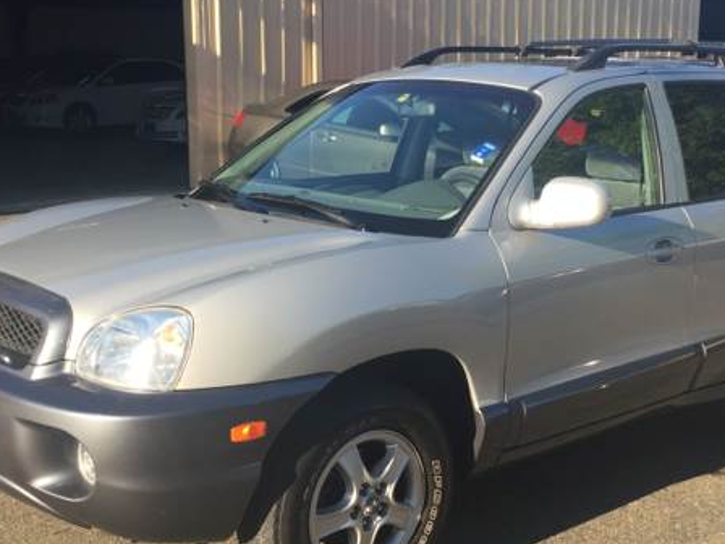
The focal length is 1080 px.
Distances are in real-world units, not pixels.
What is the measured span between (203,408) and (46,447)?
0.49 m

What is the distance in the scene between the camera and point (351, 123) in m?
4.53

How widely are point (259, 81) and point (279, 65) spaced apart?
35 centimetres

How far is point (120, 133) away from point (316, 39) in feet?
30.6

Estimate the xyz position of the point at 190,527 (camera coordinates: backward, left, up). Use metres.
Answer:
(-3.06, 0.48, -0.72)

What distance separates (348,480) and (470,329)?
0.62 m

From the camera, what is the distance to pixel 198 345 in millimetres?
3028

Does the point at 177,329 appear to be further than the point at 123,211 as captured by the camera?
No

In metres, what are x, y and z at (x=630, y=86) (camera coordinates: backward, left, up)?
(-4.26, -1.06, 0.73)

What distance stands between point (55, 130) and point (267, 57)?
978 centimetres

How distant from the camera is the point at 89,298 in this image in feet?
10.5

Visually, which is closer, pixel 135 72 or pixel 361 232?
pixel 361 232

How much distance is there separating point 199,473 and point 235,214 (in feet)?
4.08

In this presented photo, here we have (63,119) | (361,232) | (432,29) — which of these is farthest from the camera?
(63,119)

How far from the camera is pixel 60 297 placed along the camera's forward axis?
10.7ft

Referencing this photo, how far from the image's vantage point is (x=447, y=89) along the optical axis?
4.32m

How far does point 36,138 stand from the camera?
20.2 m

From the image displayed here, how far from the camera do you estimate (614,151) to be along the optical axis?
4.19m

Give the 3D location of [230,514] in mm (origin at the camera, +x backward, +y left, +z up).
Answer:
(-3094, 374, -688)

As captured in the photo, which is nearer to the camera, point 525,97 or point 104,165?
point 525,97

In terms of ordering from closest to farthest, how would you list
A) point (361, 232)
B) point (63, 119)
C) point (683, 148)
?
point (361, 232), point (683, 148), point (63, 119)

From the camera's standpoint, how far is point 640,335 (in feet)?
13.5

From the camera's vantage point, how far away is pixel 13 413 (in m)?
3.11
